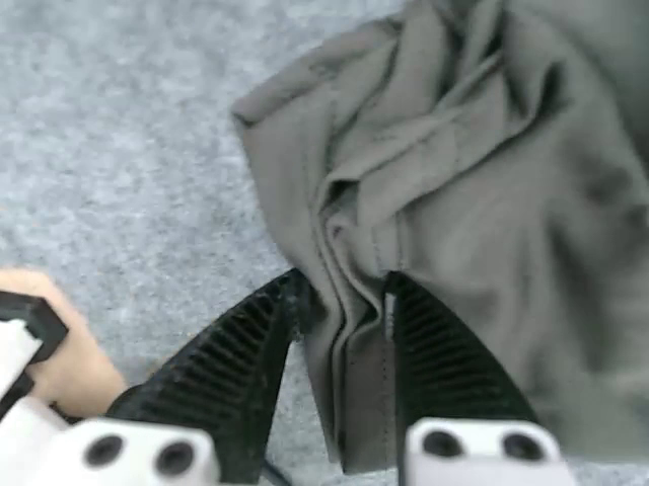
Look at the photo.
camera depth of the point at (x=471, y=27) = 9.1 centimetres
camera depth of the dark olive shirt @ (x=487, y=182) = 10.6 centimetres
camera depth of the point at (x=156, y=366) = 13.8 centimetres
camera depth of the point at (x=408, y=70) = 9.5 centimetres
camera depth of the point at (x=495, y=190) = 10.7 centimetres
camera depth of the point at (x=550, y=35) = 8.9 centimetres
